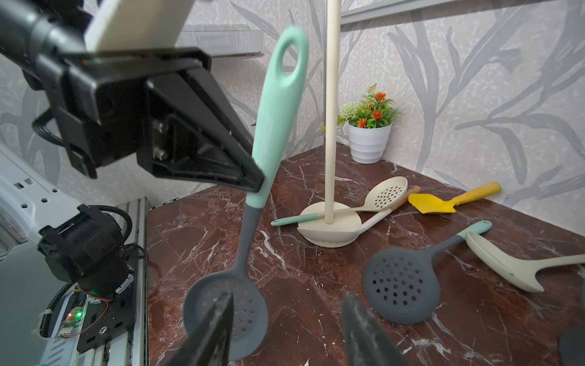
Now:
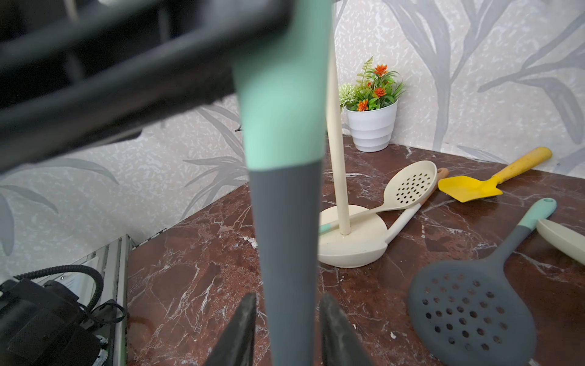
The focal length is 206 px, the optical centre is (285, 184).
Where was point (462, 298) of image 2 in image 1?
[398, 272]
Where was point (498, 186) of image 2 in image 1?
[455, 206]
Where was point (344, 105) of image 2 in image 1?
[346, 119]
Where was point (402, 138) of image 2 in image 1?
[393, 157]
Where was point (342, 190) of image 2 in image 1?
[330, 187]
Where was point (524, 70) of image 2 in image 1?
[490, 119]
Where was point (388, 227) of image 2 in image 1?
[362, 222]
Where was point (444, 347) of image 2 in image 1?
[379, 302]
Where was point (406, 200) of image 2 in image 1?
[381, 205]
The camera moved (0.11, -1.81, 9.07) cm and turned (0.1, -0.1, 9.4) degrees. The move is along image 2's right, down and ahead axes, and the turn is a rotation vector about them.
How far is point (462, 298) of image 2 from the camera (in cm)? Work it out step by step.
In image 1: (398, 272)
Lens distortion: small, but non-square pixels can throw off triangulation
Estimated depth: about 21.7 cm
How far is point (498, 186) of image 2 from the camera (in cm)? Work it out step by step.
In image 1: (455, 206)
Lens distortion: small
Without the rotation = (455, 206) rotated by (-0.1, 0.1, -9.4) degrees = (457, 178)
Shift in x = 457 - 498 = -41 px
Pixels from centre = 457 - 285 = 172 px
Depth = (focal length * move right - pixels from centre * move ahead) / shift = (206 * 0.11 - 172 * 9.07) / (-41) = (22.66 - 1560.04) / (-41) = -1537.38 / (-41) = 37.5 cm
